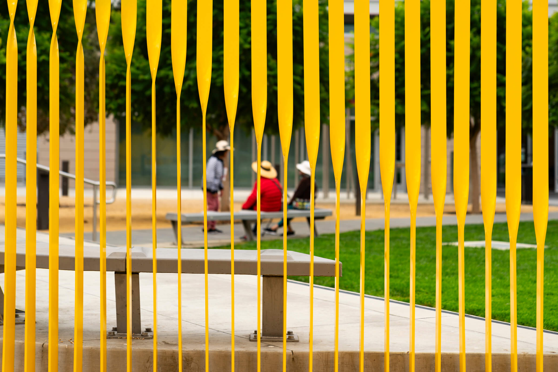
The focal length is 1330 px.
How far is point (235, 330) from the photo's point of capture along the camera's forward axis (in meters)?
7.73

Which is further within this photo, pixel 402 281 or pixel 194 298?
pixel 402 281

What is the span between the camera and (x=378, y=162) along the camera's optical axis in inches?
2371

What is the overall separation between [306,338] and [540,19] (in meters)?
3.00

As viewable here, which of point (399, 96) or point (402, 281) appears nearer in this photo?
point (402, 281)

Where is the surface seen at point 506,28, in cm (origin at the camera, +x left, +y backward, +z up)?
(-81, -471, 56)

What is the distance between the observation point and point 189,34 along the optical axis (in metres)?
25.4

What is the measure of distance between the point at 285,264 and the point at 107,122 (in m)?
57.4

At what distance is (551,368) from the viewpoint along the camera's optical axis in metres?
6.44

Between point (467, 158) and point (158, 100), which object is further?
point (158, 100)

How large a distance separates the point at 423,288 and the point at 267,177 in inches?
367

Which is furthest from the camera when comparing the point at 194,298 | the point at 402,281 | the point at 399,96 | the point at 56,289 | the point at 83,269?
the point at 399,96

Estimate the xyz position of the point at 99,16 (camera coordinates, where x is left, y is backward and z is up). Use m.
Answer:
(0.64, -4.70, 0.60)

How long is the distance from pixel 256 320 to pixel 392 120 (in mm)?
3854

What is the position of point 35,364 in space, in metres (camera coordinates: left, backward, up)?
(1.01, -5.48, -0.74)

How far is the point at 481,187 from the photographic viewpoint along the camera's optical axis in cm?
488

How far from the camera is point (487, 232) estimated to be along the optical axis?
15.7ft

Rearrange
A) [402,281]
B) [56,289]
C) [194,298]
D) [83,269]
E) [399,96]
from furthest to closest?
[399,96], [402,281], [194,298], [83,269], [56,289]

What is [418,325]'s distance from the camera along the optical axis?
808 cm

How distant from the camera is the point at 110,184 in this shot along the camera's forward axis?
18.3 m

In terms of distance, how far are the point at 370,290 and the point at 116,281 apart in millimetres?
5024

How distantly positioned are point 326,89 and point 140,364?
22874 millimetres

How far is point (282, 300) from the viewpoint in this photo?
23.8 ft
